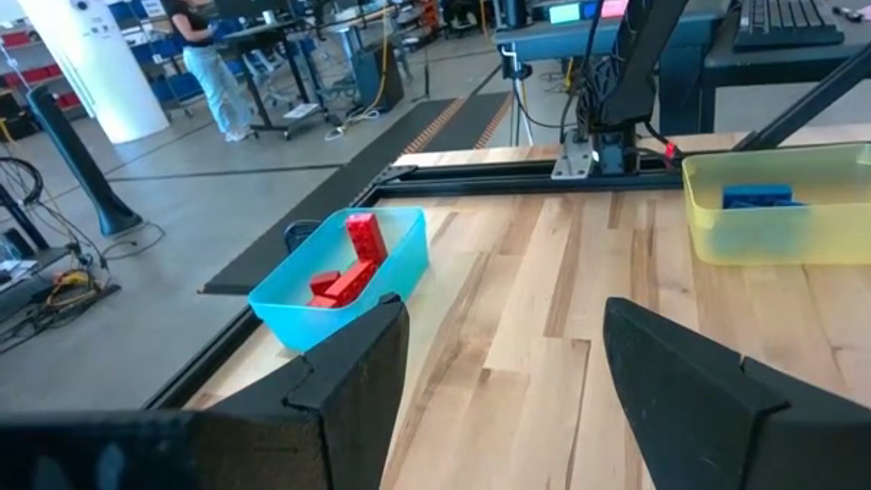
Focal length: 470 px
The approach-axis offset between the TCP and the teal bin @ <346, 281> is 14.1 inches.
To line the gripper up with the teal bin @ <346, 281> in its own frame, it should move 5.5 inches left and 6.4 inches down.
